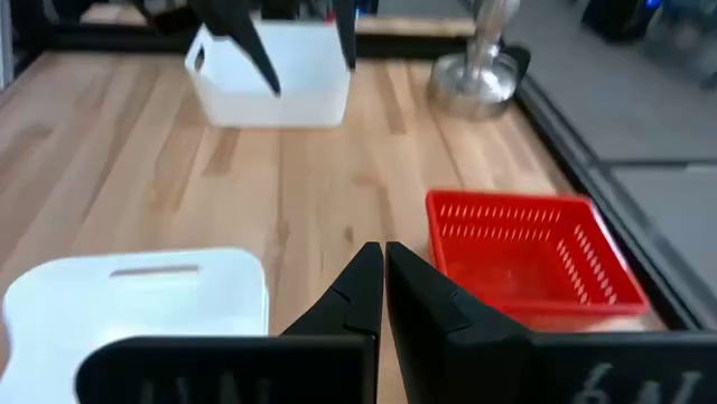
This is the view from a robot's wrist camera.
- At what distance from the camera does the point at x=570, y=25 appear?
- 3.222 m
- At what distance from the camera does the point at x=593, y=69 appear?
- 2.650 m
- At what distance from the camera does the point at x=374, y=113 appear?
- 0.523 m
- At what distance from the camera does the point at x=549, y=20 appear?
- 3.256 m
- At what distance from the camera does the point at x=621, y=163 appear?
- 1.911 m
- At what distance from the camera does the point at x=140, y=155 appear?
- 0.427 m
